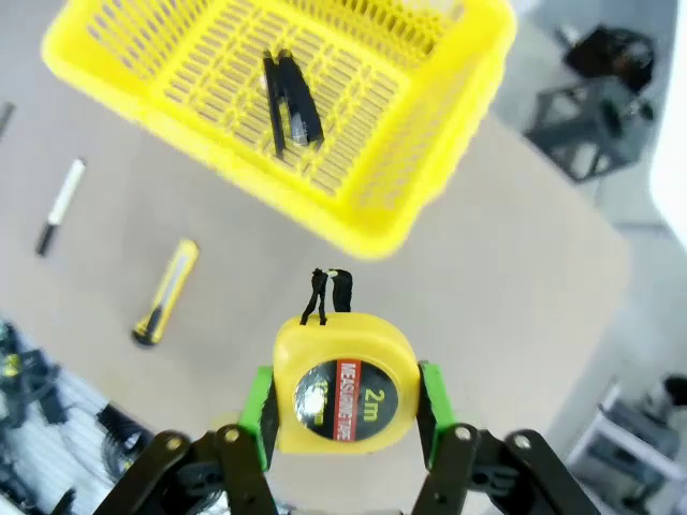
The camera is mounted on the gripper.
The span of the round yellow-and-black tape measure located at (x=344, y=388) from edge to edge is 4.9 cm.
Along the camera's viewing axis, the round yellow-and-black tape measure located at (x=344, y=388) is 12.5 cm out.
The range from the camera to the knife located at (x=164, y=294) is 43.1 cm.
